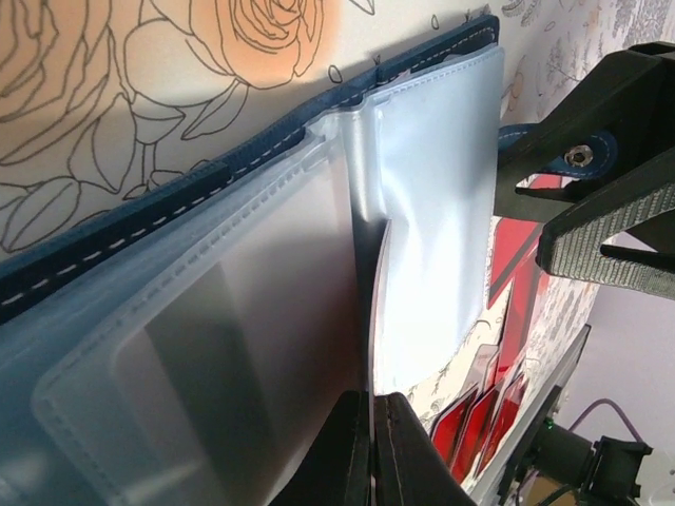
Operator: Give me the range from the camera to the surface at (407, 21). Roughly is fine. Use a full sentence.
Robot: From where the picture was taken, the surface at (407, 21) is about 4 inches away.
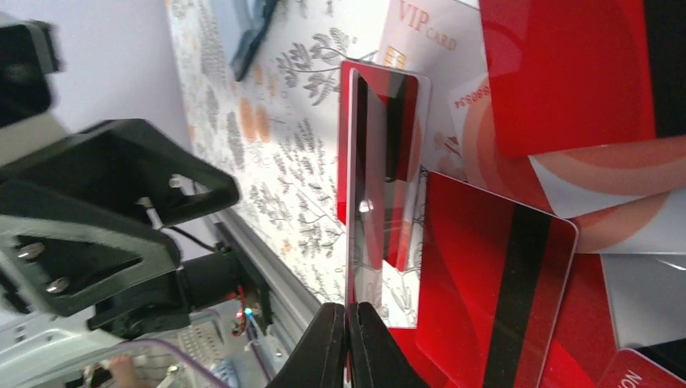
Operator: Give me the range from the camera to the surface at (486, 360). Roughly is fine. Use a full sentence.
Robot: From where the picture was taken, the surface at (486, 360) is about 5 inches away.
